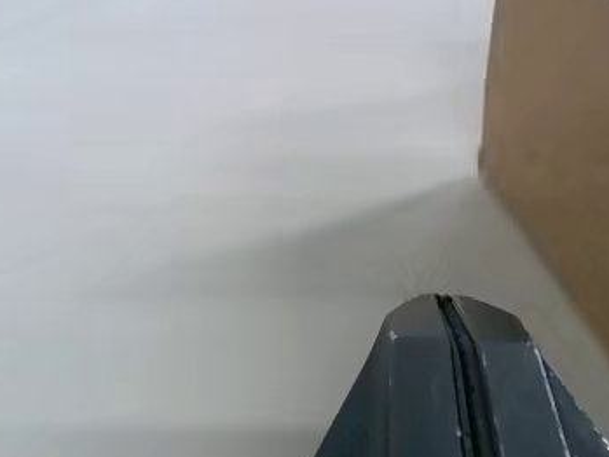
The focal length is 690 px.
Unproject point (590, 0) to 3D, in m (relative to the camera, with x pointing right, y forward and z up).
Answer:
(0.046, 0.108, 0.037)

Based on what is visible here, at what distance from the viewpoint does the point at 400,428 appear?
6.0 centimetres

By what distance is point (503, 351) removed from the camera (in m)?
0.070

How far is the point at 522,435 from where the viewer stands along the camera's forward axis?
60mm

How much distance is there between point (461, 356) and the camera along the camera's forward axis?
0.070 metres

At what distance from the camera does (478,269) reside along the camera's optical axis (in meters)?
0.133

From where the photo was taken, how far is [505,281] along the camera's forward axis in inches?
5.12

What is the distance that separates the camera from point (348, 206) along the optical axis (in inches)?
5.96

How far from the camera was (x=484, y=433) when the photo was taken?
60 mm

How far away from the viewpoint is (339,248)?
0.141 m

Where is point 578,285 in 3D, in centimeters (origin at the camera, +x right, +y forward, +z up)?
(5.2, 12.4, -1.1)

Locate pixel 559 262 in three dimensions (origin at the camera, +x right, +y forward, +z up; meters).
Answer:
(0.050, 0.130, -0.007)
